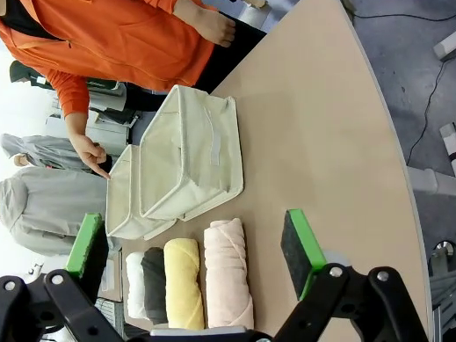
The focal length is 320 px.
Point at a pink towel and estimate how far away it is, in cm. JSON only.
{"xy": [227, 272], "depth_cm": 50.8}
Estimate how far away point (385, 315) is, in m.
0.07
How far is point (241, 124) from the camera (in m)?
0.64
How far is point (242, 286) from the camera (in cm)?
51.0
